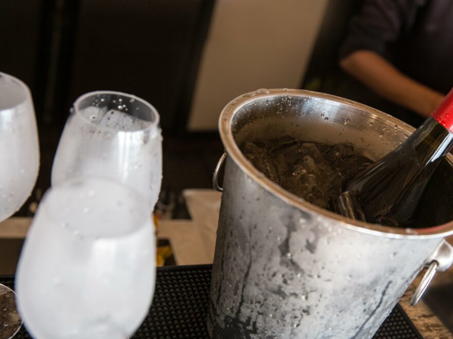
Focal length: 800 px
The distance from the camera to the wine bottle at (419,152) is 69.8 centimeters.
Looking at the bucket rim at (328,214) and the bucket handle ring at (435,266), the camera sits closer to the bucket rim.
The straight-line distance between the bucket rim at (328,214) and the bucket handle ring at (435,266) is 12.5 centimeters.
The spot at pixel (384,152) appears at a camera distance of 69.7 centimeters.
